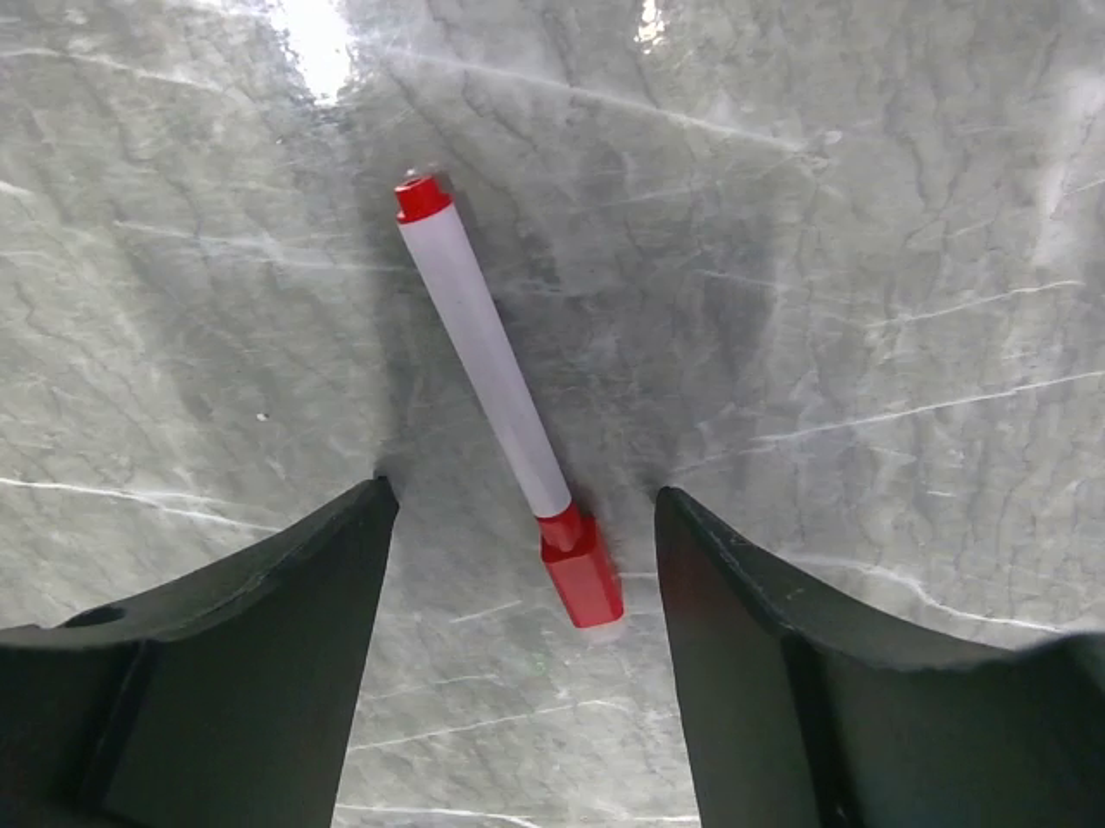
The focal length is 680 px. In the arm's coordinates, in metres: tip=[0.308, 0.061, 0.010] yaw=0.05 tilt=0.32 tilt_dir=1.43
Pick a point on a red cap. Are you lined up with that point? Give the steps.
Red cap: pixel (577, 561)
Spot straight below the gripper: (523, 498)
Error right in the image: about 0.011 m
Error up in the image: about -0.012 m
Image right, in the arm's axes = (cos(yaw), sin(yaw)) = (cos(0.05), sin(0.05)) = (0.999, 0.050)
Image up, in the arm's axes = (-sin(yaw), cos(yaw)) = (-0.050, 0.999)
Move = error right * image right + error up * image up = 0.011 * (0.999, 0.050) + (-0.012) * (-0.050, 0.999) = (0.012, -0.011) m
New position = tip + move = (0.308, 0.061) + (0.012, -0.011) = (0.320, 0.050) m
Distance to move = sqrt(0.012^2 + (-0.011)^2) = 0.016 m
Lined up (within 0.02 m)? 0.016 < 0.02, so yes
